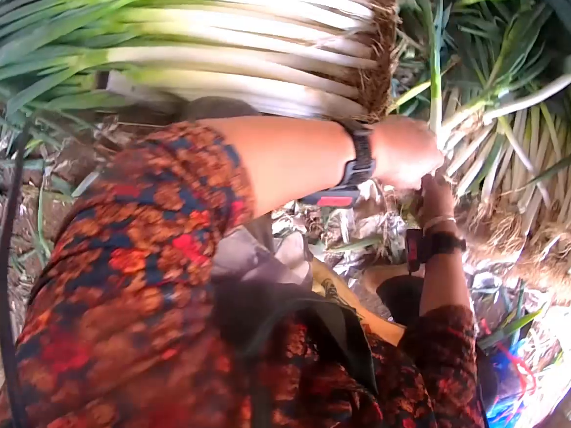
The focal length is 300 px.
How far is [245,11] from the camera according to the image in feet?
1.15

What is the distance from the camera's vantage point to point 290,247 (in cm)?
42.3

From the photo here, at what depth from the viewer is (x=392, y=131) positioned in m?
0.30

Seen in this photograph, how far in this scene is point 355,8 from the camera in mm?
348

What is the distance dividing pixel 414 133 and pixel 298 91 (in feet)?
0.58

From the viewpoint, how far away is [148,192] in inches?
6.68

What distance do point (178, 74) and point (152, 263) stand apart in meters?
0.32

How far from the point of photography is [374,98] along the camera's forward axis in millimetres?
388

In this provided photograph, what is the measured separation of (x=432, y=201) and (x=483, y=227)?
0.33 metres

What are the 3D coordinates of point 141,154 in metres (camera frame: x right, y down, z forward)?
(-0.097, -0.040, 0.185)

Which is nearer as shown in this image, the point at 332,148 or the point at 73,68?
the point at 332,148

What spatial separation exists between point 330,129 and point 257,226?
13.5 cm

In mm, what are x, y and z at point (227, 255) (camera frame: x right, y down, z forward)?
(-64, 46, 326)

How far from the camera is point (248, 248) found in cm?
33.2

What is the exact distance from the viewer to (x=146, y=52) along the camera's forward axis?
0.34m

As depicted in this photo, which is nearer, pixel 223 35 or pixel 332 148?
pixel 332 148

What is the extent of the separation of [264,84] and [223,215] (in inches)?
9.67

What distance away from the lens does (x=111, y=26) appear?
12.51 inches

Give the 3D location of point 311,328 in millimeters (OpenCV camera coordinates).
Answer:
(26, 108, 271)
